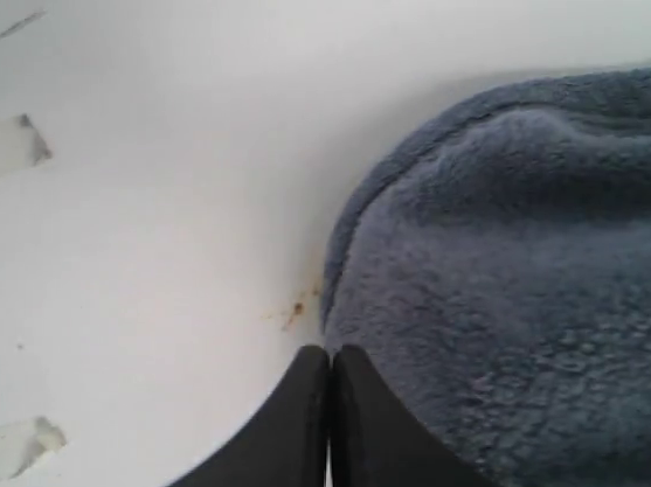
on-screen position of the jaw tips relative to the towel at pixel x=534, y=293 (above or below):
below
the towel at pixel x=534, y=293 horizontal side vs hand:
right
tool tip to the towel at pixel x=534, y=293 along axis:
2.3 centimeters
